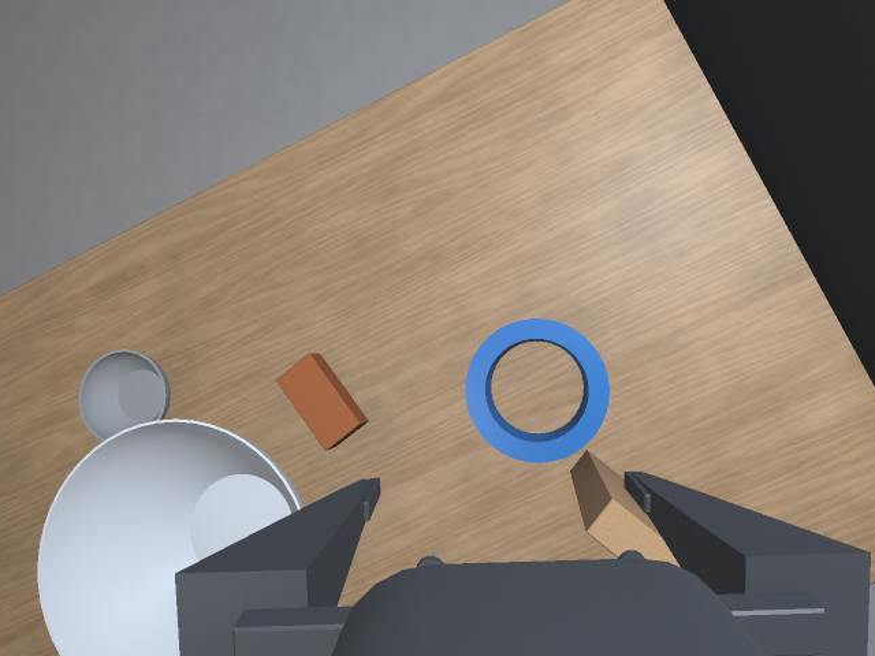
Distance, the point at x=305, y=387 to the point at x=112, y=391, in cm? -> 18.8
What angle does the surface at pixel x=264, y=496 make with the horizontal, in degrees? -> 0
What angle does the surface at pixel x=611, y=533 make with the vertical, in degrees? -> 90
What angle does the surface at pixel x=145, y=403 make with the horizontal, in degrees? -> 0
